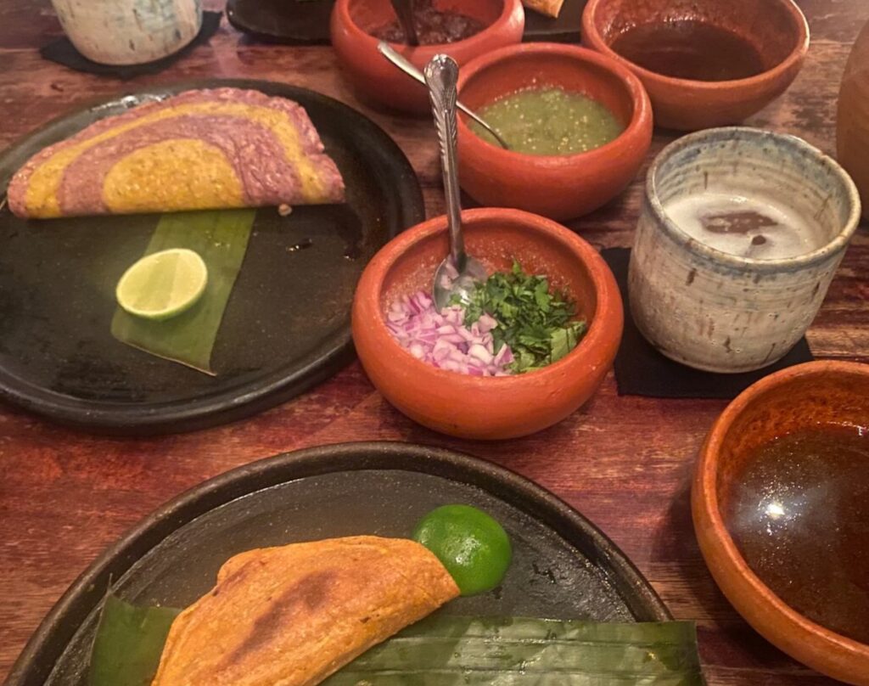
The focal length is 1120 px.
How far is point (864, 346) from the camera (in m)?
0.508
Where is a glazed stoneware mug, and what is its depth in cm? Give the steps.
Position in the image: (748, 272)
Edges: (679, 360), (793, 137)
Span in pixels = sqrt((793 - 679)^2 + (360 - 137)^2) = 250 px
True span: about 10.5 cm
Distance = focal length * true span / span in pixels = 1120 * 10.5 / 250 = 47.0 cm
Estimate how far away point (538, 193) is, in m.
0.527
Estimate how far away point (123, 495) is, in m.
0.474
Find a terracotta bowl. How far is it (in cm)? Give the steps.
Position in the image: (491, 393)
Edges: (353, 338), (621, 312)
Span in pixels = sqrt((621 - 353)^2 + (338 - 312)^2) = 269 px
True span: about 11.1 cm
Distance = focal length * true span / span in pixels = 1120 * 11.1 / 269 = 46.2 cm
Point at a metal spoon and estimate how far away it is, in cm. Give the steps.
Position in the image: (444, 122)
Edges: (440, 55), (460, 300)
Span in pixels = sqrt((460 - 440)^2 + (300 - 55)^2) = 246 px
True span: about 10.7 cm
Distance = focal length * true span / span in pixels = 1120 * 10.7 / 246 = 48.7 cm
